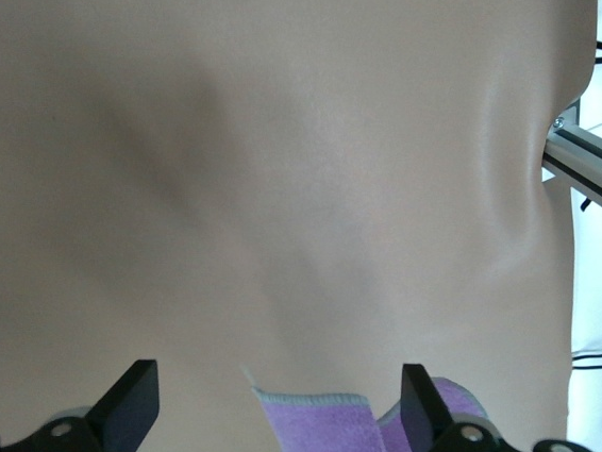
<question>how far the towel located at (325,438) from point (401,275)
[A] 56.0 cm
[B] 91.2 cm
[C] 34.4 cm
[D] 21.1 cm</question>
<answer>C</answer>
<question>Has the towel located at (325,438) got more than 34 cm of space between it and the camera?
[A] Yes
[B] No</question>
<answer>B</answer>
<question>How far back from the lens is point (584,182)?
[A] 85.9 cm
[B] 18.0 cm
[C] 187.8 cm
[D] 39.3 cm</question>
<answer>D</answer>
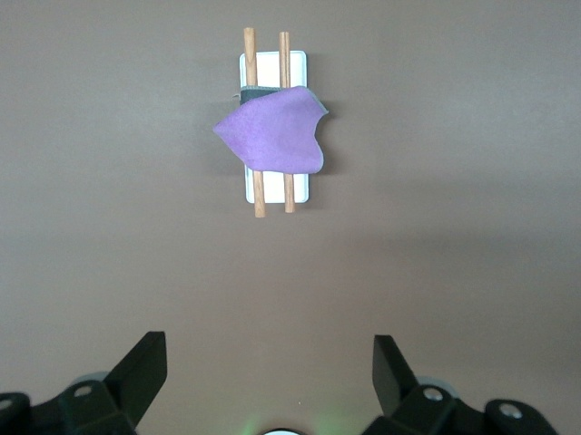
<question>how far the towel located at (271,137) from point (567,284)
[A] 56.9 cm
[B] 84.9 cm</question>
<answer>A</answer>
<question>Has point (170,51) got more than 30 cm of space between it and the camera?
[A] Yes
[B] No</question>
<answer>A</answer>
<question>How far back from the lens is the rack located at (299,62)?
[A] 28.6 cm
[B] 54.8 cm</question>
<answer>B</answer>
